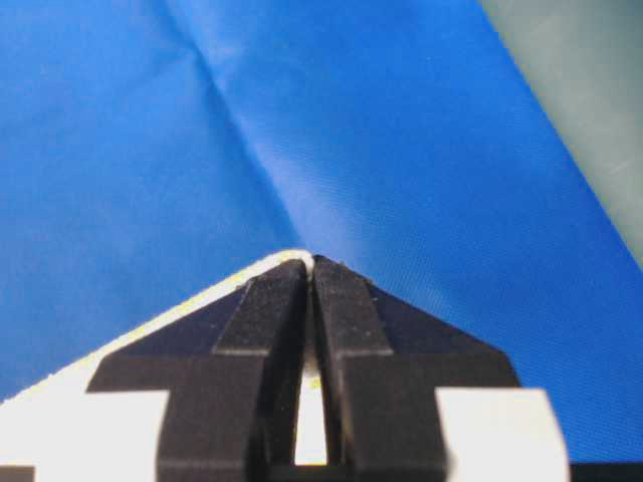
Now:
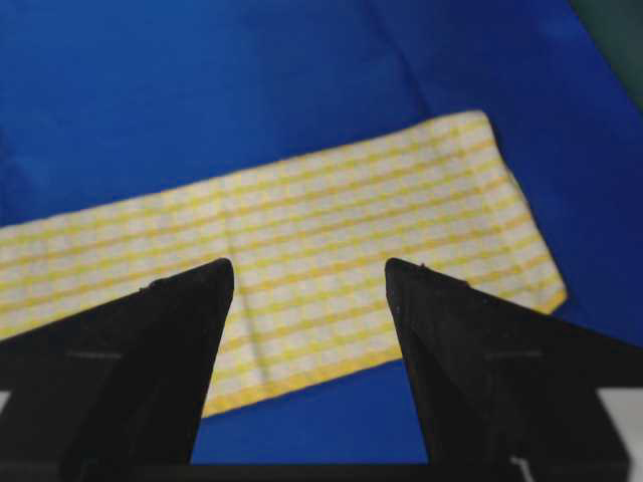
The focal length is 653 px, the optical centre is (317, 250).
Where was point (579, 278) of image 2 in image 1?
hidden
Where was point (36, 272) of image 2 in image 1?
out of view
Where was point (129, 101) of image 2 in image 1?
out of view
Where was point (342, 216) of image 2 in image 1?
hidden
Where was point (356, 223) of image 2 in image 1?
hidden
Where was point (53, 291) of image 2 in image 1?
out of view
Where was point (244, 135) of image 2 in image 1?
out of view
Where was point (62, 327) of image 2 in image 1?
on the gripper
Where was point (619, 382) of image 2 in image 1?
on the gripper
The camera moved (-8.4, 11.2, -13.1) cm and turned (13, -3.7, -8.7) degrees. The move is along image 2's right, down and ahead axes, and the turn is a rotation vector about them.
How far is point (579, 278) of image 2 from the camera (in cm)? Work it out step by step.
Match in image 1: hidden, so can't triangulate
Estimated depth ≈ 35.3 cm
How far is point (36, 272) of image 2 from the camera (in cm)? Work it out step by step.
Match in image 1: out of view, so can't triangulate
Estimated depth ≈ 33.5 cm
